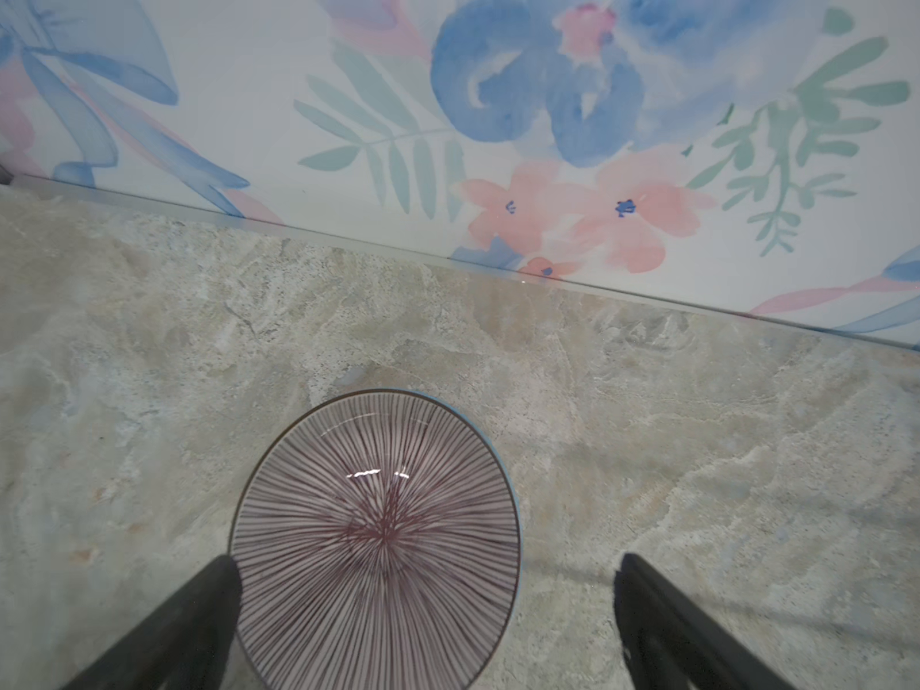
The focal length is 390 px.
What direction, left or right, puts the gripper in line with the purplish striped bowl at [374, 538]?
a) left
b) right
Answer: a
From where this photo was taken, how far away is the purplish striped bowl at [374, 538]?
a) 0.18 meters
b) 0.10 meters
Answer: a
